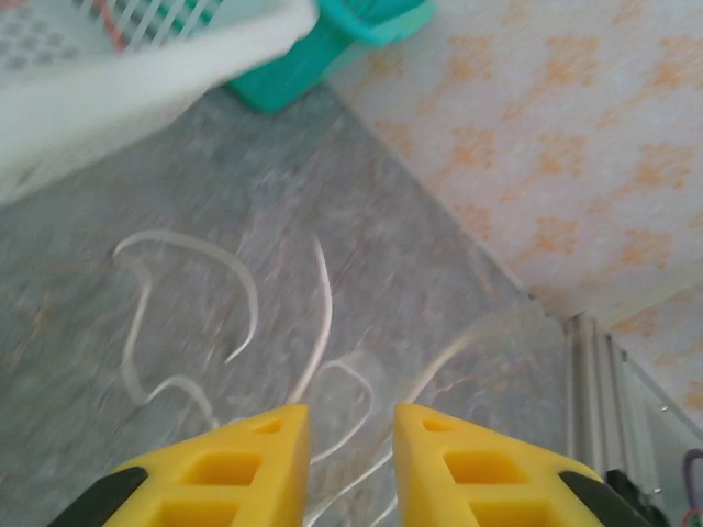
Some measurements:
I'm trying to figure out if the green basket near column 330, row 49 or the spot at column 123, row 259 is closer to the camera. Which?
the spot at column 123, row 259
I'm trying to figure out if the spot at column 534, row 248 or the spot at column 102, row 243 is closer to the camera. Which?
the spot at column 102, row 243
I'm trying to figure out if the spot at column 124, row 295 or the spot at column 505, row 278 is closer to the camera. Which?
the spot at column 124, row 295
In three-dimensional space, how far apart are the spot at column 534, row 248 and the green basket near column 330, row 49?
362 mm
